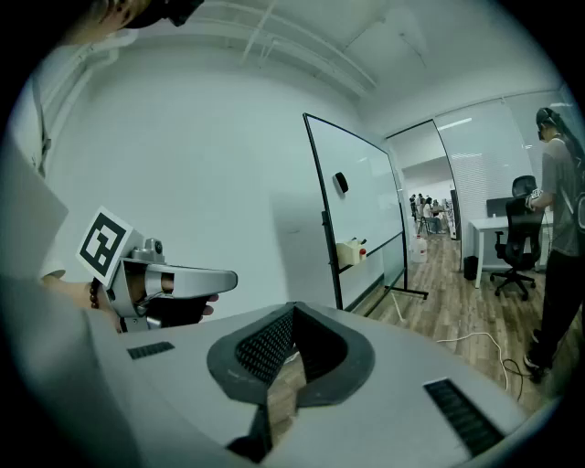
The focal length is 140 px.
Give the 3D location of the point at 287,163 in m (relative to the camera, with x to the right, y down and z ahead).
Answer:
(-0.051, -0.599, 1.120)

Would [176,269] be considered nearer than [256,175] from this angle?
Yes

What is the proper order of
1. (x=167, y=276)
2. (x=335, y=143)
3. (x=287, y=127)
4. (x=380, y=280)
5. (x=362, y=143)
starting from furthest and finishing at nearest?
(x=380, y=280)
(x=287, y=127)
(x=362, y=143)
(x=335, y=143)
(x=167, y=276)

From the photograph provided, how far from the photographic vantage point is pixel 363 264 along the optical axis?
1655 mm

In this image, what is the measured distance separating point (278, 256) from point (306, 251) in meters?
0.269

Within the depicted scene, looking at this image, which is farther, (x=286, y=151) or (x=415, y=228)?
(x=415, y=228)

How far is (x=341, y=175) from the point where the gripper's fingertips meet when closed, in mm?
730

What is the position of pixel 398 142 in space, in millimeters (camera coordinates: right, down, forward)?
(1957, -1690, 1938)

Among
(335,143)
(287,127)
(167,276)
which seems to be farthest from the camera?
(287,127)

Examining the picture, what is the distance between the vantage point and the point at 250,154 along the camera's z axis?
0.950 m

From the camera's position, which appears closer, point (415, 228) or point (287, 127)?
point (287, 127)

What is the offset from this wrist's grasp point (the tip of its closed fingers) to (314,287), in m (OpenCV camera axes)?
(0.203, 0.451, 1.097)

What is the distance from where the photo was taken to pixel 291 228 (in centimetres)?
110.3

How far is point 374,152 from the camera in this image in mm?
1072

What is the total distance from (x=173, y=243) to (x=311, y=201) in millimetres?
1096

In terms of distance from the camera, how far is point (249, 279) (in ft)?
2.973

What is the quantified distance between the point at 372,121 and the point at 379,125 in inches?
8.12

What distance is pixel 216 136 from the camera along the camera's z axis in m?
0.813

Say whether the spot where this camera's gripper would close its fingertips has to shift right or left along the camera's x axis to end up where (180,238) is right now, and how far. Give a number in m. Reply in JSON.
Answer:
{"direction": "left", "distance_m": 0.668}

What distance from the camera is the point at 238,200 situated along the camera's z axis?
0.892 m

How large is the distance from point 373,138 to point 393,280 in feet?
8.391

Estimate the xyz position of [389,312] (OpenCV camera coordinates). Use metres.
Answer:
(1.106, 0.916, 1.264)

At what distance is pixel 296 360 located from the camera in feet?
3.079

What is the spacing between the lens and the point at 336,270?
2.212ft

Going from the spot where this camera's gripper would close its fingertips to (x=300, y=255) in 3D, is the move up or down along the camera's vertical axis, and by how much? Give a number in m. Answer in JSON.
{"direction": "down", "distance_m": 0.139}

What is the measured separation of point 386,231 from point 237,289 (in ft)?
4.061

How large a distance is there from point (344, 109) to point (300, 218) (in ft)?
7.473
